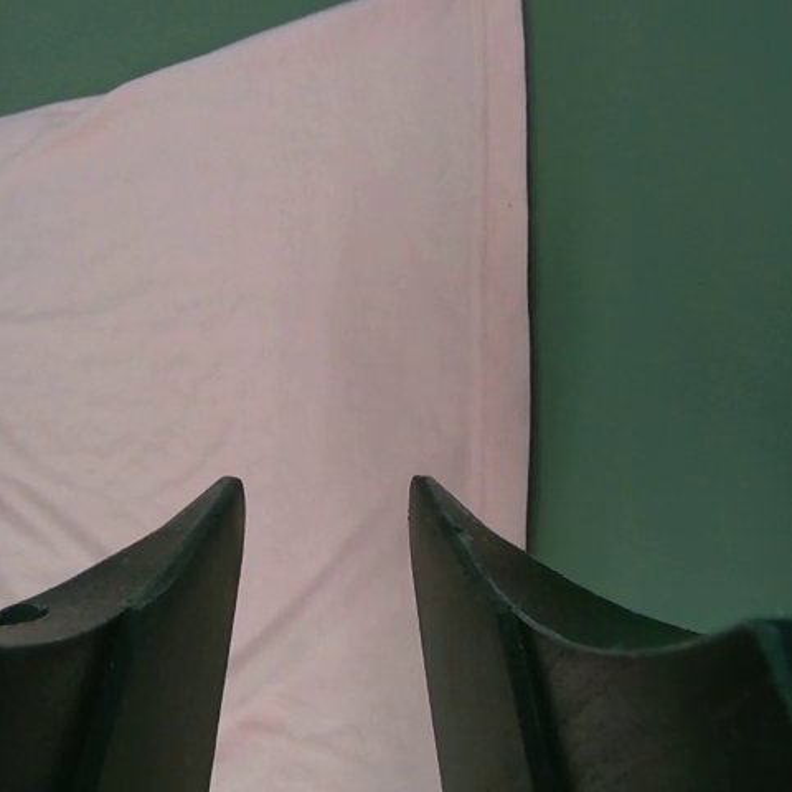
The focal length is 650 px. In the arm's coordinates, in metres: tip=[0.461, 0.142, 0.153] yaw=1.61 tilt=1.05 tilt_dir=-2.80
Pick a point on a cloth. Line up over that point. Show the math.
Cloth: pixel (240, 263)
Spot straight below the gripper: (478, 479)
Error right in the image ≈ -0.117 m
Error up in the image ≈ 0.107 m
Image right, in the arm's axes = (cos(yaw), sin(yaw)) = (cos(1.61), sin(1.61)) = (-0.039, 0.999)
Image up, in the arm's axes = (-sin(yaw), cos(yaw)) = (-0.999, -0.039)
Move = error right * image right + error up * image up = -0.117 * (-0.039, 0.999) + 0.107 * (-0.999, -0.039) = (-0.102, -0.121) m
Target = tip + move = (0.461, 0.142) + (-0.102, -0.121) = (0.359, 0.021) m
Distance to move = sqrt((-0.102)^2 + (-0.121)^2) = 0.158 m
Lined up before the move (within 0.02 m)? 0.158 >= 0.02, so no
